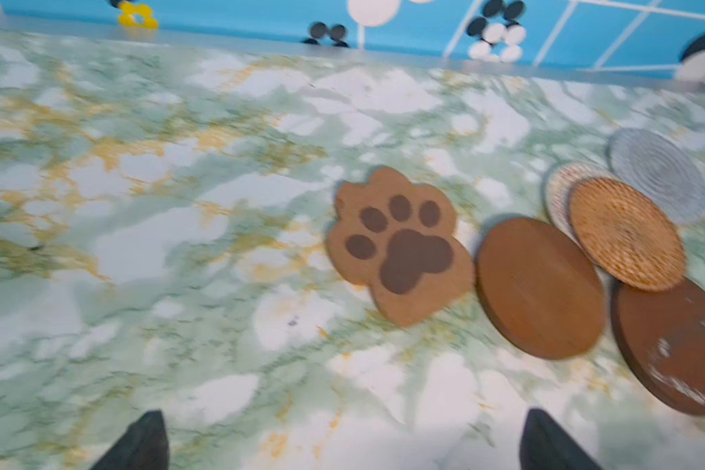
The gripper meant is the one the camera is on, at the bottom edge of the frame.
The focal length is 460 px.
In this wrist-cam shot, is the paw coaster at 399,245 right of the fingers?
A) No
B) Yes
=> B)
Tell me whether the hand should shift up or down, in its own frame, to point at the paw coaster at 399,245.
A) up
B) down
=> B)
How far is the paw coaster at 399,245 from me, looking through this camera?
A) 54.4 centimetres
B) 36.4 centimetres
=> B)
